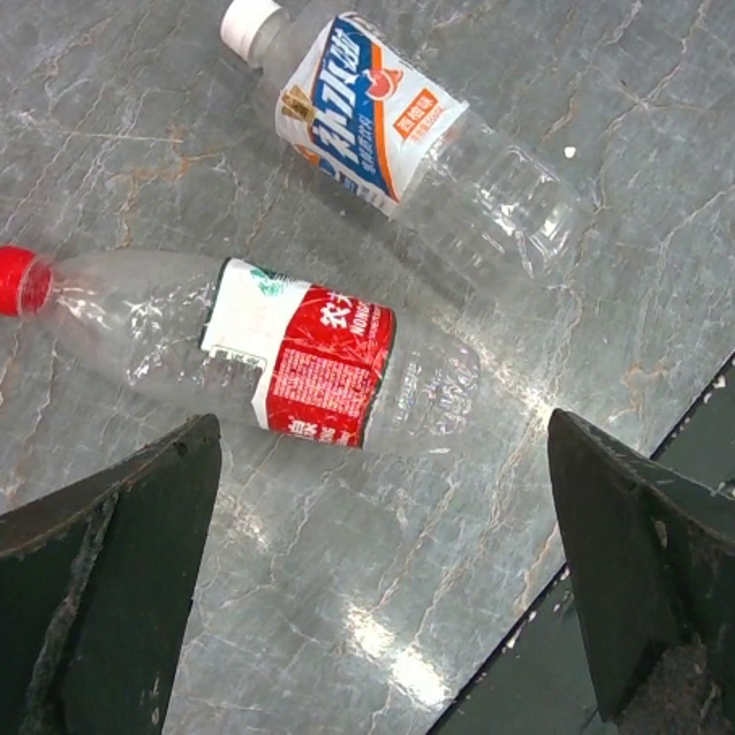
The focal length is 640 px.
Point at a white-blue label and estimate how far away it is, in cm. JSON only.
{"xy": [358, 112], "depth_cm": 27.8}
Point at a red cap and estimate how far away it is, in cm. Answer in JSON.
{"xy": [13, 274], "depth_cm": 27.7}
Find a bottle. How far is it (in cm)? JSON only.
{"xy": [240, 342], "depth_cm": 28.0}
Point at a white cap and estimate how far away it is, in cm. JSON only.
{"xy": [250, 7], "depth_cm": 29.7}
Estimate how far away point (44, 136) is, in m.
0.324
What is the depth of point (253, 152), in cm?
33.8
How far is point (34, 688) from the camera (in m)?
0.072
